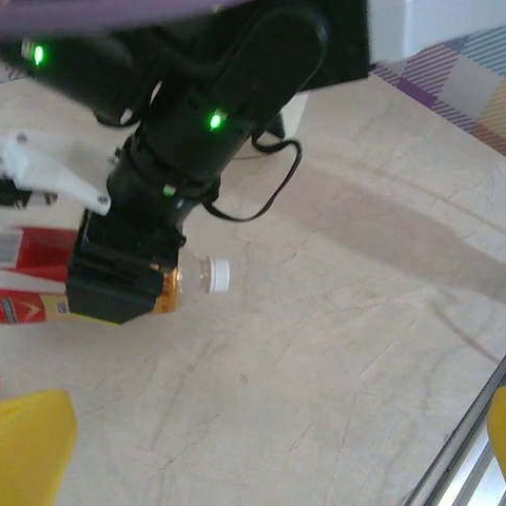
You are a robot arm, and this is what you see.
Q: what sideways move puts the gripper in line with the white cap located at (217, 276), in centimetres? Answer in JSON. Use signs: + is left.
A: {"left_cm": 5.3}
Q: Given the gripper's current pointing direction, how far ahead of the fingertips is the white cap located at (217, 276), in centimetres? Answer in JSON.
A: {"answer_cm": 25.5}
